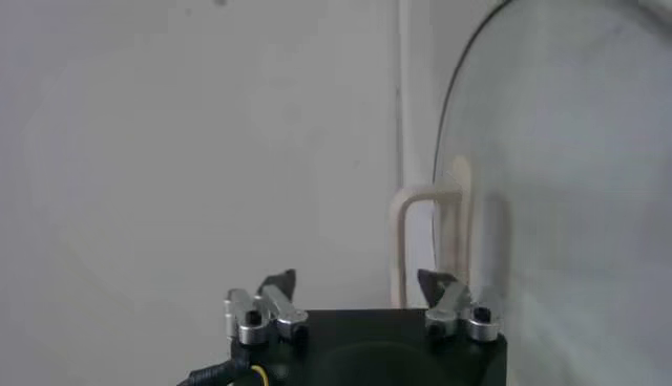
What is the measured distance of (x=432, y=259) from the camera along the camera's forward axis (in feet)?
1.270

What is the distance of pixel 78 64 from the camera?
1.736ft

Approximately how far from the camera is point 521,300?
196 mm

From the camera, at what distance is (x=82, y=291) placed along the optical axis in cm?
60.0

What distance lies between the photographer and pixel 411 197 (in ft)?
0.680

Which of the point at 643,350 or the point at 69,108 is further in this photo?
the point at 69,108

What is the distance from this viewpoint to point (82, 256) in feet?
1.927

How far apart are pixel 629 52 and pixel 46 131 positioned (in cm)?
71.7

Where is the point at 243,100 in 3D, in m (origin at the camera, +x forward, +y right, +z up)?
(0.542, -0.152, 0.151)

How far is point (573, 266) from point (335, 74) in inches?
17.87

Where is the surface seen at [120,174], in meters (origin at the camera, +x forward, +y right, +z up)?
(0.562, -0.360, 0.035)

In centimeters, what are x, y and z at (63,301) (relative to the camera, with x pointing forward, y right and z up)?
(60.3, -48.8, -18.6)

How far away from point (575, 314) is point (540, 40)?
13.0 cm

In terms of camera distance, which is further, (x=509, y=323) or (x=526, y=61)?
(x=509, y=323)

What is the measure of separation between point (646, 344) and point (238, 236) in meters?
0.540

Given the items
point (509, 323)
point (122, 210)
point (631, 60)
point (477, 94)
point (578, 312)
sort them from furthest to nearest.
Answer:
point (122, 210)
point (477, 94)
point (509, 323)
point (578, 312)
point (631, 60)

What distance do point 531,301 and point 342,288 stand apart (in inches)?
17.10

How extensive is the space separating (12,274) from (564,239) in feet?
2.642

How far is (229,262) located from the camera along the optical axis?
591 mm

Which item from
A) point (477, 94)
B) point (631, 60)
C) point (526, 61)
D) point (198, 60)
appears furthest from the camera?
point (198, 60)

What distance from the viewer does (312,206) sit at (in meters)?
0.572

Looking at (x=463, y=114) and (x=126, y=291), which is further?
(x=126, y=291)

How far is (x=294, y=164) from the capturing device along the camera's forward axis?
1.835 feet
